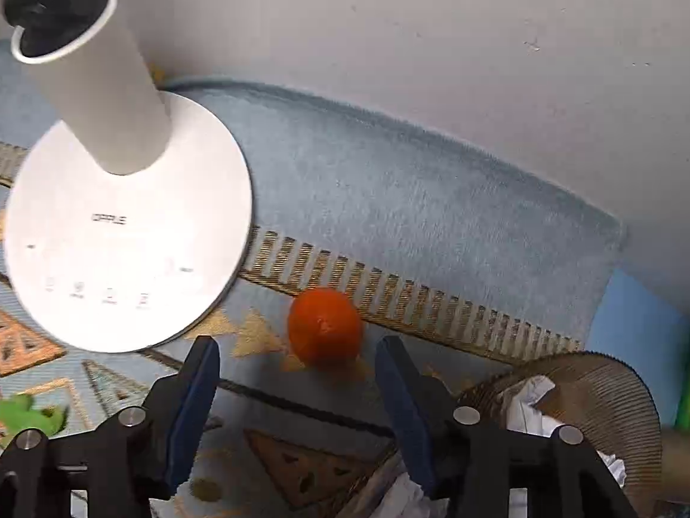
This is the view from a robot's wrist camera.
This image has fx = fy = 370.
**distance from camera to the orange?
(a) 6.4 inches
(b) 23.4 inches
(c) 12.2 inches
(d) 3.3 inches**
(a) 6.4 inches

**Not the length, the width: how wide is the orange?
(a) 0.8 inches
(b) 1.4 inches**
(b) 1.4 inches

